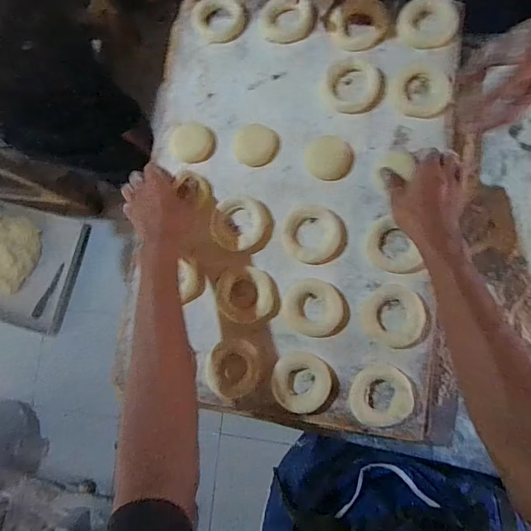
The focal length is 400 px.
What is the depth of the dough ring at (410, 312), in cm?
50.1
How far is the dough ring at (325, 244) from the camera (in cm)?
53.1
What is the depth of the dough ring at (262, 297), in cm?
52.5
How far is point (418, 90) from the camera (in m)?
0.517
